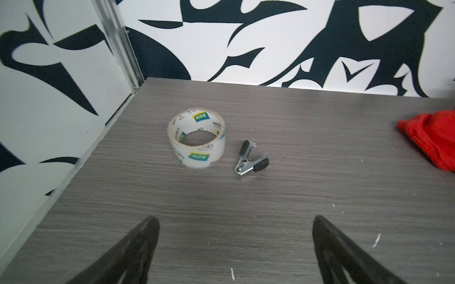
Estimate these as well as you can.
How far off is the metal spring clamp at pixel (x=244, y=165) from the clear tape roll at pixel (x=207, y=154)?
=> 2.4 inches.
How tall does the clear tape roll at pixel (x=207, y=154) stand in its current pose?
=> 2.0 inches.
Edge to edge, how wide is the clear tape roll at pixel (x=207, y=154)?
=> 3.3 inches.
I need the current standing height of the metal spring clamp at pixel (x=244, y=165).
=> 1.1 inches.
